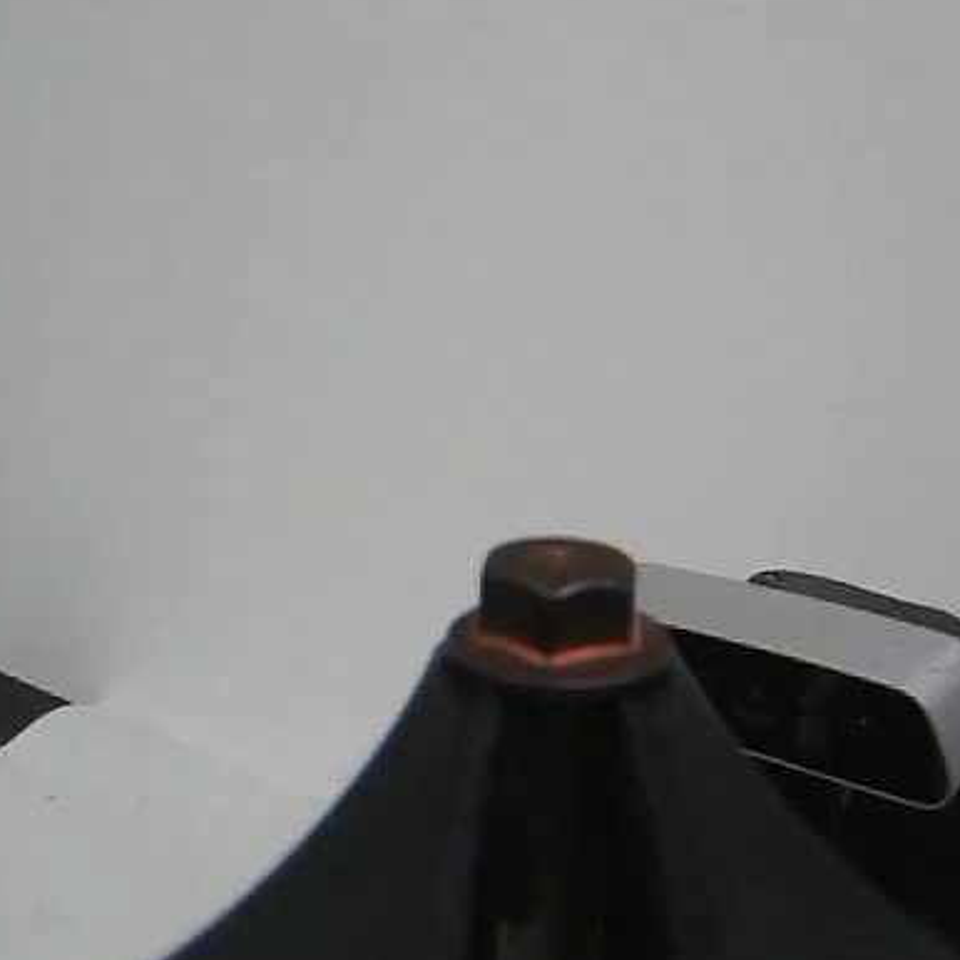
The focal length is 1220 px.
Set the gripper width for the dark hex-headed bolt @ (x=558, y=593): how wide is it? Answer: 0.5 inches.
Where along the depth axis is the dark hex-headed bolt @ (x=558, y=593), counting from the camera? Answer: 4.0 inches.
